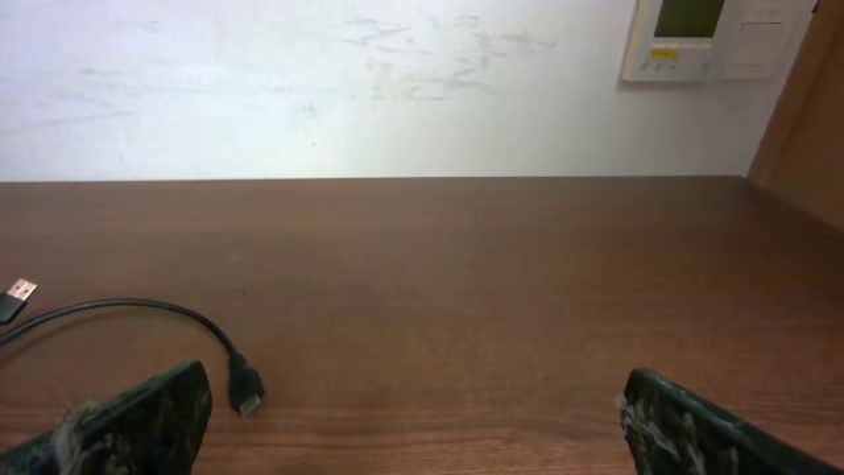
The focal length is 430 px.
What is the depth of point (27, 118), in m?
0.56
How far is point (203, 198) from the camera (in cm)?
56.8
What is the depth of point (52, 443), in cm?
6.1
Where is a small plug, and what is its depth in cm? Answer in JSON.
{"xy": [244, 383], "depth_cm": 29.0}
